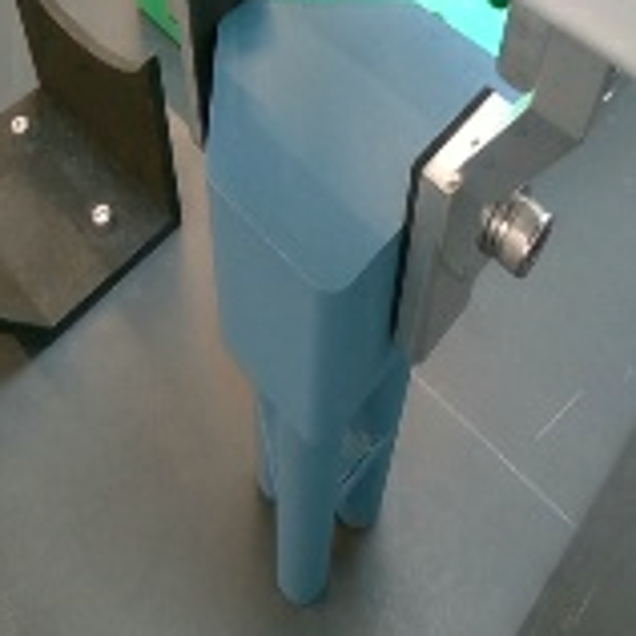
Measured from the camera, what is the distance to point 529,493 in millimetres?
254

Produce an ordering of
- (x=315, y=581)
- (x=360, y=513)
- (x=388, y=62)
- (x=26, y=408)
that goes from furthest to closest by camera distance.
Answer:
(x=26, y=408) → (x=360, y=513) → (x=315, y=581) → (x=388, y=62)

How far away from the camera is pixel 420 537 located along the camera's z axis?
24.4 centimetres

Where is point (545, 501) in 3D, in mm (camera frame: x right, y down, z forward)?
(90, 55, 252)

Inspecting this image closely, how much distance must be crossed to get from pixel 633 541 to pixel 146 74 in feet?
0.750

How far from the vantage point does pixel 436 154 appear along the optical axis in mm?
115

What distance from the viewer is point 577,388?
0.913ft

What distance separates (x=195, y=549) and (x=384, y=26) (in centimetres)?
16.1

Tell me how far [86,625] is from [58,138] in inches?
7.93

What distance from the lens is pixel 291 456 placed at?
0.169 metres

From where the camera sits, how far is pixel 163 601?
0.747ft

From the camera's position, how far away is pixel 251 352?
149 mm

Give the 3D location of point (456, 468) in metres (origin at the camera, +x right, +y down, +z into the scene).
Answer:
(0.056, 0.046, 0.258)

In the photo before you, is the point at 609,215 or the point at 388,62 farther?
the point at 609,215

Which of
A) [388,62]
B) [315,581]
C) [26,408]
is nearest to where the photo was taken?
[388,62]

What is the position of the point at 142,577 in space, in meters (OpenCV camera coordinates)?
(-0.066, 0.073, 0.232)

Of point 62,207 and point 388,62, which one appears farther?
point 62,207

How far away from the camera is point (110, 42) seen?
38.9 centimetres

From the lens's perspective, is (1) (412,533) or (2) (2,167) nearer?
(1) (412,533)

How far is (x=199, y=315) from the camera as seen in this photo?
0.953 feet

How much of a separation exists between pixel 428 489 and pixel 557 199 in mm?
151

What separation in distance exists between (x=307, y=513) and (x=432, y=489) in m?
0.084

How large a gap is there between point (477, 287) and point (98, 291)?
0.179 m
